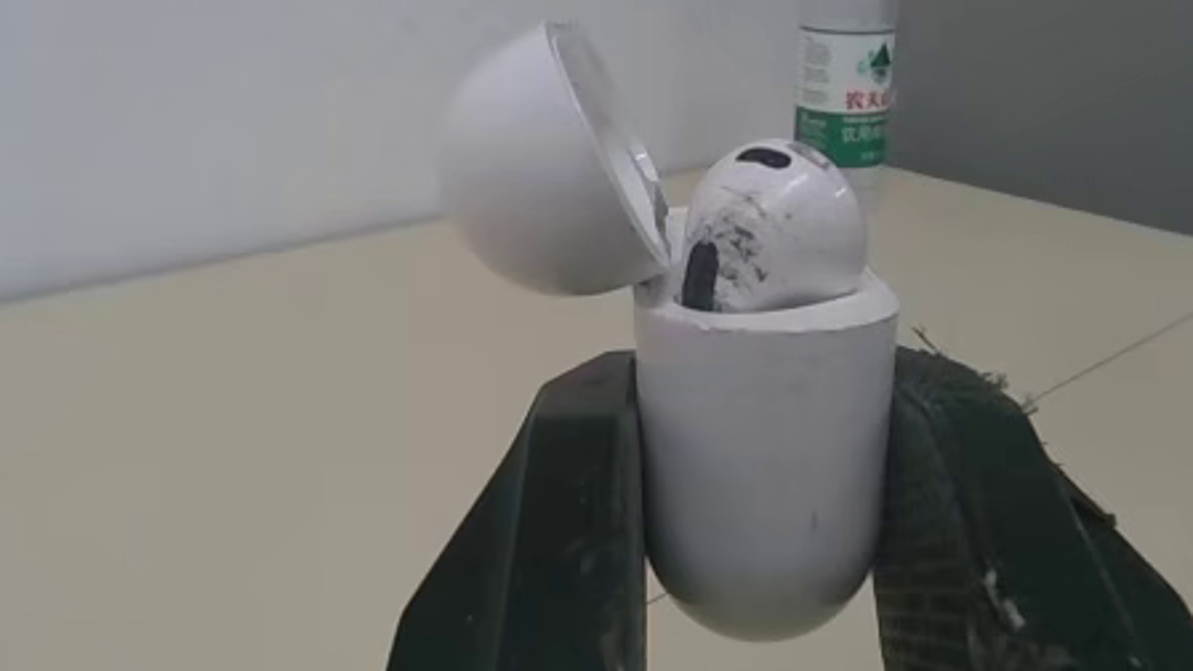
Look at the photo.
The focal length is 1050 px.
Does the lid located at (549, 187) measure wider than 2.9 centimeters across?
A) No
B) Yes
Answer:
A) No
